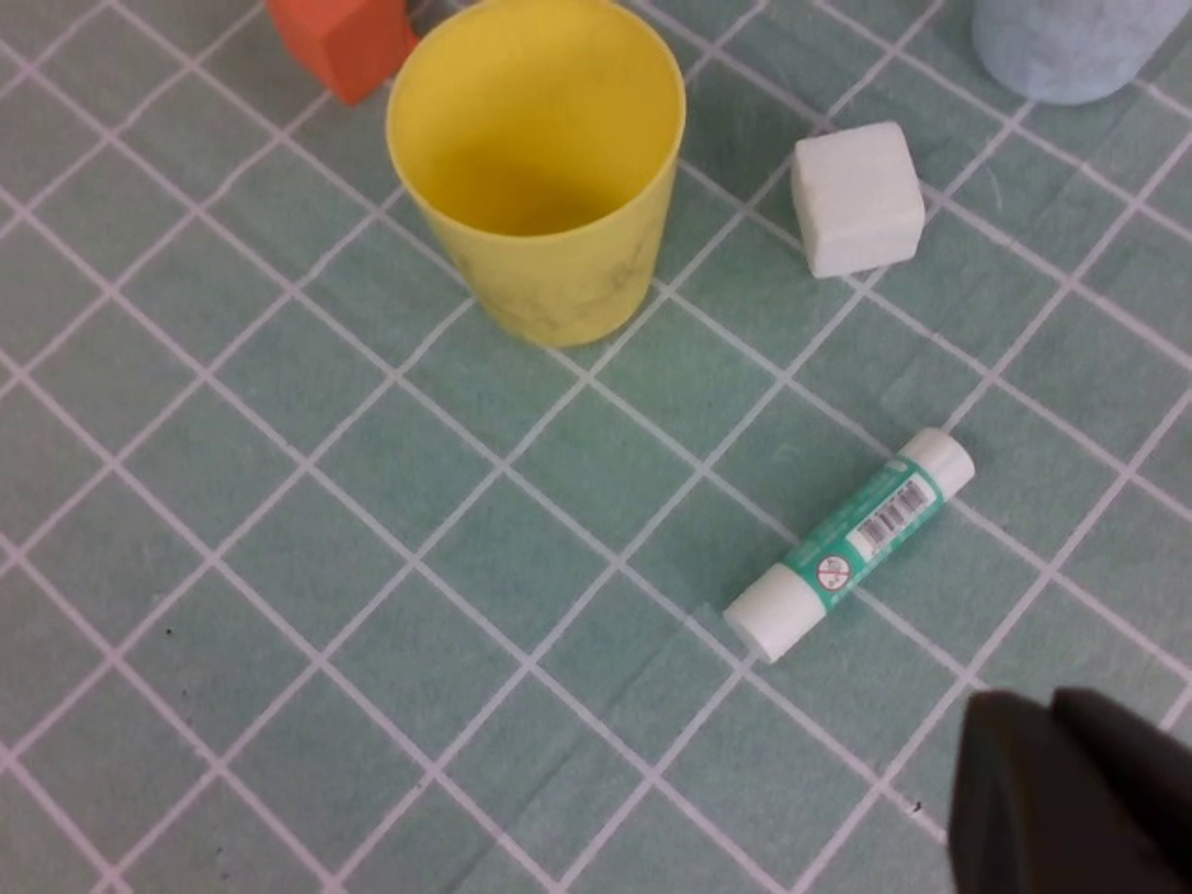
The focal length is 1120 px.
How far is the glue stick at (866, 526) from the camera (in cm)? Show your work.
Actual size ≈ 8.5 cm
Endpoints: (746, 640), (956, 442)
Size in pixels = √((956 - 746)² + (640 - 442)²) = 289 px
Distance = focal length × actual size / size in pixels = 1120 × 8.5 / 289 = 32.9 cm
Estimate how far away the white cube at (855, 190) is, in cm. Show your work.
Actual size ≈ 4.3 cm
Endpoints: (842, 132), (873, 266)
Size in pixels = √((873 - 842)² + (266 - 132)²) = 138 px
Distance = focal length × actual size / size in pixels = 1120 × 4.3 / 138 = 34.9 cm
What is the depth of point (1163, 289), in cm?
36.0
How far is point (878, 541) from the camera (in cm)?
31.9
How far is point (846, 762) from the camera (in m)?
0.317
